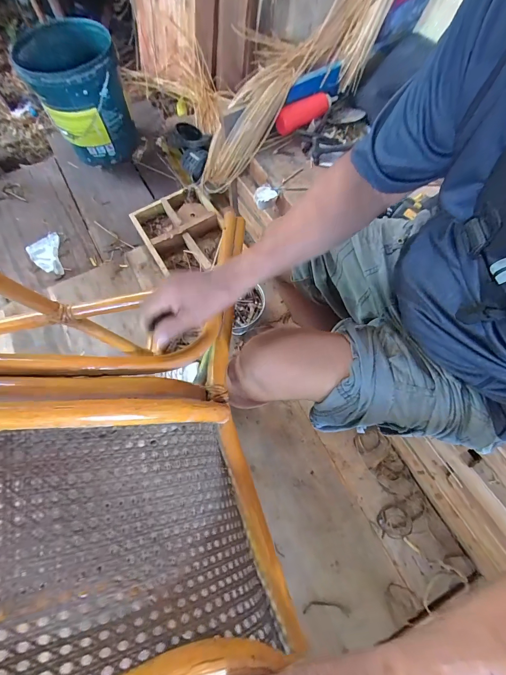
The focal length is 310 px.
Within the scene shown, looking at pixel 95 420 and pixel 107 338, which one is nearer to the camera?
pixel 95 420

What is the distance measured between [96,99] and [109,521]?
48.25 inches

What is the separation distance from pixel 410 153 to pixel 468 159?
6.7 centimetres

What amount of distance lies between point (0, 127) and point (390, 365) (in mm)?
2109

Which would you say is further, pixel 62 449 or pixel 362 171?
pixel 362 171

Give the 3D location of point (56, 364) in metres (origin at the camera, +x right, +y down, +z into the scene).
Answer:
(-0.203, 0.028, 0.318)

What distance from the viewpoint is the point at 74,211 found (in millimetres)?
1094

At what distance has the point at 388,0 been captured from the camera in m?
0.73

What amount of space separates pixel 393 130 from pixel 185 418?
370 millimetres

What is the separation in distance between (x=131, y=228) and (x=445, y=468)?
3.741ft

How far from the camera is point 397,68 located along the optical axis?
75.1 centimetres

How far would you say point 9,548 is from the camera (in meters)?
0.24

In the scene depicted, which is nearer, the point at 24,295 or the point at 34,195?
the point at 24,295

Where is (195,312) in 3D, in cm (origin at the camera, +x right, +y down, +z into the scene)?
(-6.8, -2.9, 36.2)

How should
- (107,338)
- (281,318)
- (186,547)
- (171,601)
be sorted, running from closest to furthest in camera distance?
(171,601) → (186,547) → (107,338) → (281,318)

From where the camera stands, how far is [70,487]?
0.28 m

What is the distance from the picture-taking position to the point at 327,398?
41.2 cm

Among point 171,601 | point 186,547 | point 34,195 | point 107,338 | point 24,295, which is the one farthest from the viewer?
point 34,195

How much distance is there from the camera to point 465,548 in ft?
2.29

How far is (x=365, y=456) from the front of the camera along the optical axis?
773mm

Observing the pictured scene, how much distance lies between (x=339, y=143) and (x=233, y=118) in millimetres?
259

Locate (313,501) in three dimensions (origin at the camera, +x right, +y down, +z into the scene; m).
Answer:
(0.147, 0.398, 0.747)

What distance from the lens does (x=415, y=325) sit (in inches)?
15.17
